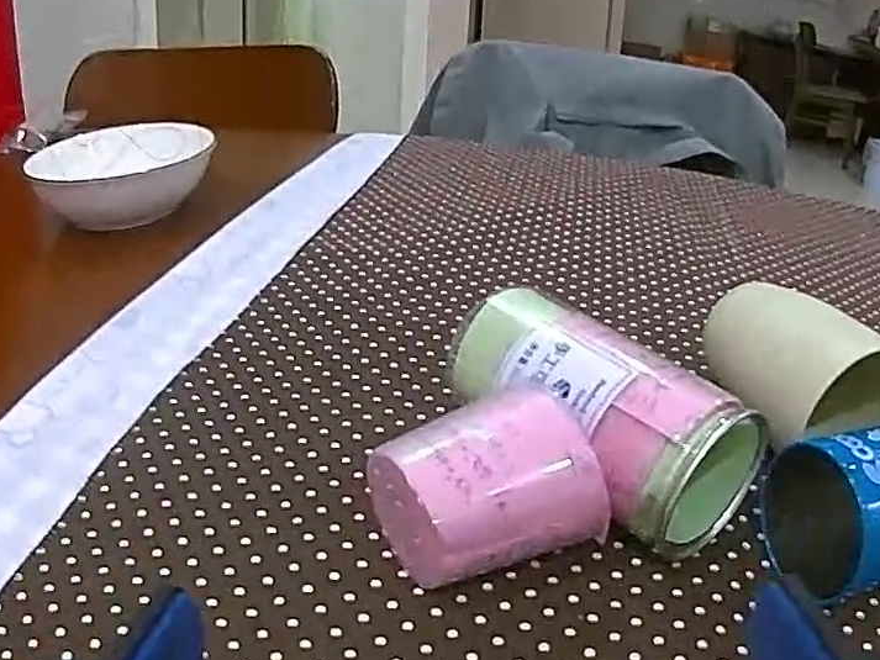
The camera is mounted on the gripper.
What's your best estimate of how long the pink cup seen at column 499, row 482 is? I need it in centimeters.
about 8.2 cm

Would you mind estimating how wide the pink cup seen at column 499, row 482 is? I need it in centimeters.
about 5.8 cm

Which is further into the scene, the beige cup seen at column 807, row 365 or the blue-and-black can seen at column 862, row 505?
the beige cup

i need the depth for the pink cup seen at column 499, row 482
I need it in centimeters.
about 25.6 cm

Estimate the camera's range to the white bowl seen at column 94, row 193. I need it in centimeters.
about 51.8 cm

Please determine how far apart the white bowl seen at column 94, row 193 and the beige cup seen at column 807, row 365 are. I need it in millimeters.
about 503 mm

